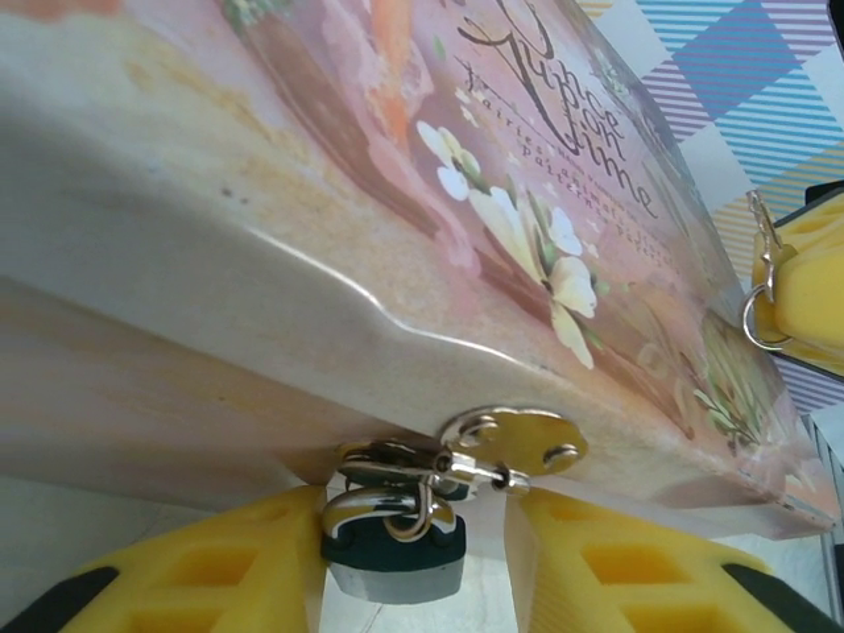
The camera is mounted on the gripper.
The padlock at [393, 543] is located 9 mm from the end effector's fingertips.
